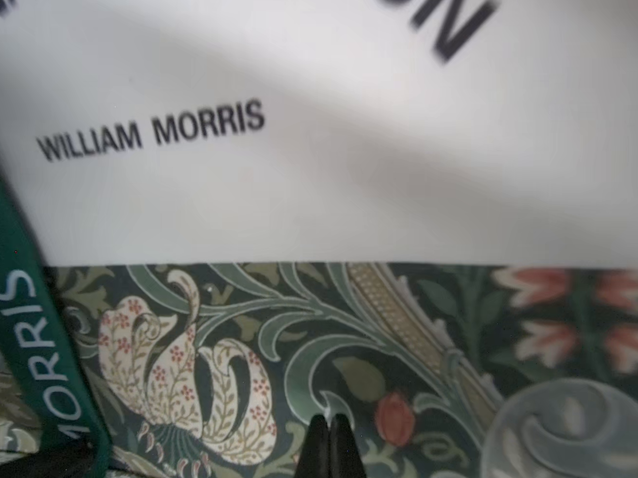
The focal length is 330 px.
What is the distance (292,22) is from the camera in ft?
0.238

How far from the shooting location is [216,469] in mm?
121

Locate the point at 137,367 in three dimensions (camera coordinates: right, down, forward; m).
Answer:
(-0.068, 0.045, 0.125)

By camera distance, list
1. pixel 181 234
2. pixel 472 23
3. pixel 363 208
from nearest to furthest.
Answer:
pixel 472 23
pixel 363 208
pixel 181 234

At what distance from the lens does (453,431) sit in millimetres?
85

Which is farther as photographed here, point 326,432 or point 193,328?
point 193,328

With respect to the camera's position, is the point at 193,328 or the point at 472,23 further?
the point at 193,328

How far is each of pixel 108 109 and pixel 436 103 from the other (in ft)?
0.288

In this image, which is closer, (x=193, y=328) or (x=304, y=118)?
(x=304, y=118)

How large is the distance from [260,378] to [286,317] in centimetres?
2.4

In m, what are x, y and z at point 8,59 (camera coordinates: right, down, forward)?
(-0.090, -0.049, 0.100)

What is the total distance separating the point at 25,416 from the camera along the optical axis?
15.5cm

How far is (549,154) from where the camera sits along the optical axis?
0.065m

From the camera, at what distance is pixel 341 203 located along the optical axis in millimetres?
83

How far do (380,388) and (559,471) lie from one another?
0.155 ft

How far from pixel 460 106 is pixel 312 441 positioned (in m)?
0.081

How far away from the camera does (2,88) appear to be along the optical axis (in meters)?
0.104

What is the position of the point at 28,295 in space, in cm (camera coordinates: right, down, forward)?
(-10.6, 1.9, 12.5)

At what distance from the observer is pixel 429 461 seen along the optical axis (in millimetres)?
90

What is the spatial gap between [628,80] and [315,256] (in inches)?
2.90

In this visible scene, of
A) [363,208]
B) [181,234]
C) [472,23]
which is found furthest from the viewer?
[181,234]

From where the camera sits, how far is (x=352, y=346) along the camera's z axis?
0.093 metres

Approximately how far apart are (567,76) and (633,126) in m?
0.015
